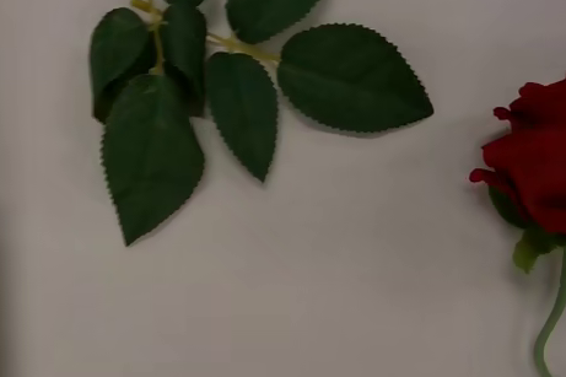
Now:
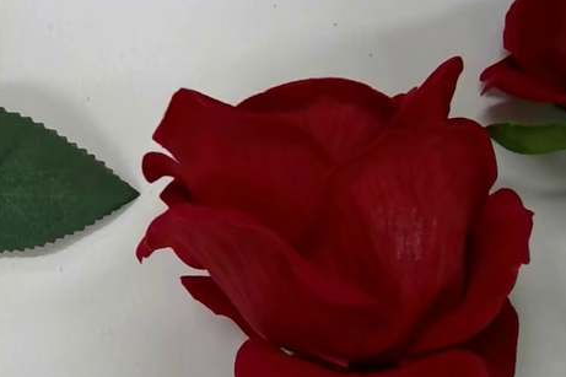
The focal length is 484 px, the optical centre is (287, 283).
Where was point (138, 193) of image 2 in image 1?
[433, 112]
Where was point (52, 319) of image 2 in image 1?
[367, 181]
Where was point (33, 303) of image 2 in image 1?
[356, 169]
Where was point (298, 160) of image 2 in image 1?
out of view
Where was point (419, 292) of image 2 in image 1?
out of view
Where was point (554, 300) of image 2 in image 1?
out of view
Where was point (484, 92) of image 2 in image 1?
out of view
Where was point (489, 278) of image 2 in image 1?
out of view
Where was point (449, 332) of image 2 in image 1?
out of view
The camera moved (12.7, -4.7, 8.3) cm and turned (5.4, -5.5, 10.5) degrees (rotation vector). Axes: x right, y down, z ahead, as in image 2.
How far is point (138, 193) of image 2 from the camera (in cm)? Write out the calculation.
Match in image 1: (433, 112)
Lens distortion: small
Without the rotation = (433, 112) rotated by (-5.4, 5.5, -10.5) degrees = (450, 130)
Shift in x = 450 - 138 = 312 px
Pixels from centre = 450 - 287 = 163 px
Depth = (focal length · move right - pixels from centre · move ahead) / shift = (484 · 12.7 - 163 · 8.3) / 312 = (6146.8 - 1352.9) / 312 = 4793.9 / 312 = 15.4 cm
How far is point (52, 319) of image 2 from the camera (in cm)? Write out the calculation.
Match in image 1: (367, 181)
Lens distortion: small
Without the rotation = (367, 181) rotated by (-5.4, 5.5, -10.5) degrees = (398, 209)
Shift in x = 398 - 52 = 346 px
Pixels from centre = 398 - 287 = 111 px
Depth = (focal length · move right - pixels from centre · move ahead) / shift = (484 · 12.7 - 111 · 8.3) / 346 = (6146.8 - 921.3) / 346 = 5225.5 / 346 = 15.1 cm
